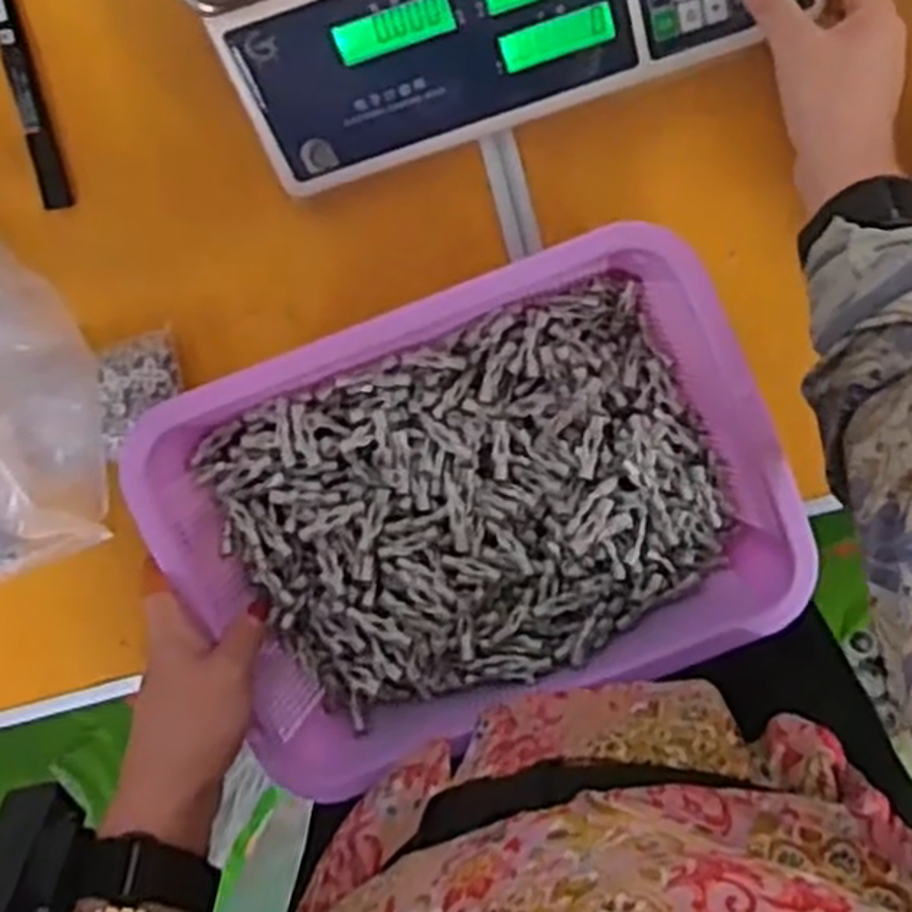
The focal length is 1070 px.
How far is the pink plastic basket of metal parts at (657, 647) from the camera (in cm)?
55.6
